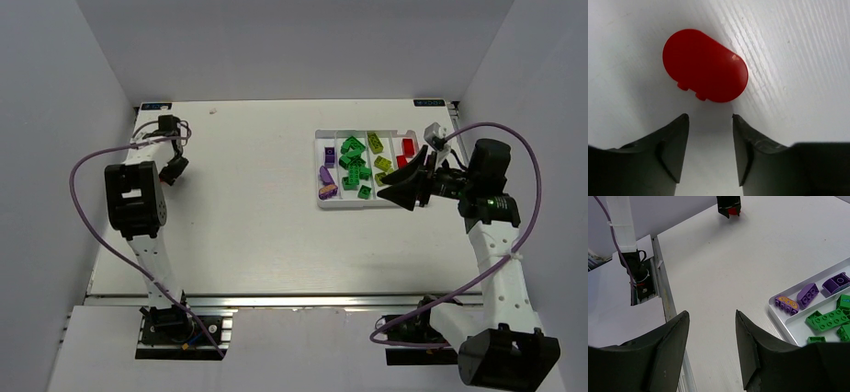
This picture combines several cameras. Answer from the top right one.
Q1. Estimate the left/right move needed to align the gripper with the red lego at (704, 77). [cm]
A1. left: 0.4

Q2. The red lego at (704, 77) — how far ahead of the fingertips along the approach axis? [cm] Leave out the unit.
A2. 1.5

